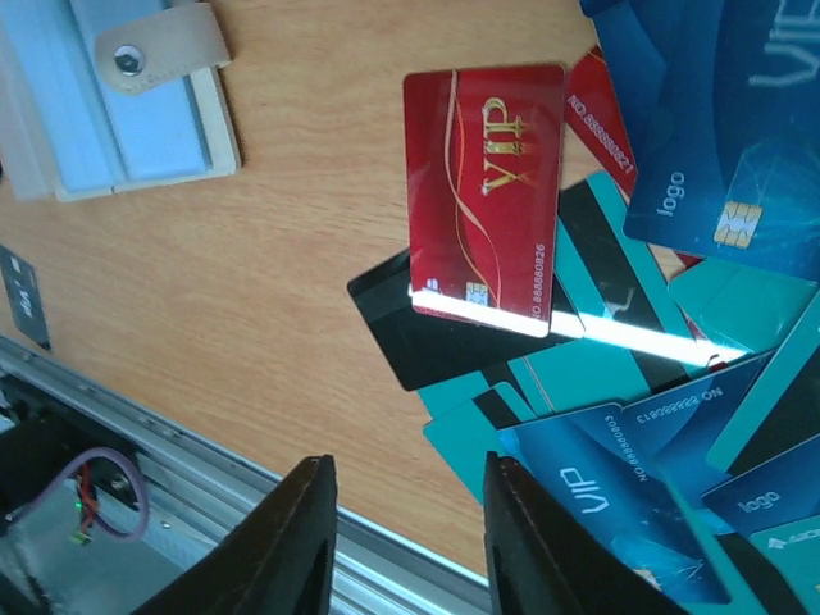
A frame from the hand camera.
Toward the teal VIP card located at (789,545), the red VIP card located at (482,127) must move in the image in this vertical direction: down.
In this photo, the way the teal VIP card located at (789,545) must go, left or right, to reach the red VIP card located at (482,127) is left.
